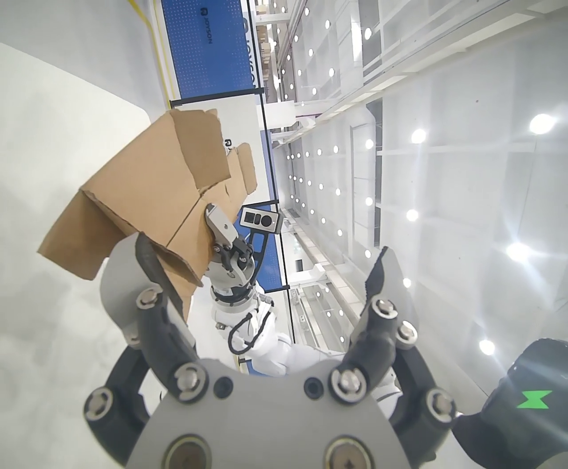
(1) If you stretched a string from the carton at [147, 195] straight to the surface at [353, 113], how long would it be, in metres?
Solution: Roughly 5.908 m.
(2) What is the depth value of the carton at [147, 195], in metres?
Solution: 0.142 m, roughly.
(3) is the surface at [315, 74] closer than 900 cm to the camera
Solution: Yes
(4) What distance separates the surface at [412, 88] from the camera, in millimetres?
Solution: The surface at [412, 88] sits about 3404 mm away.
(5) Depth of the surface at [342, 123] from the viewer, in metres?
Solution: About 5.315 m from the camera.
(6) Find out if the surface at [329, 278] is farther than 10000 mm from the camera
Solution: No
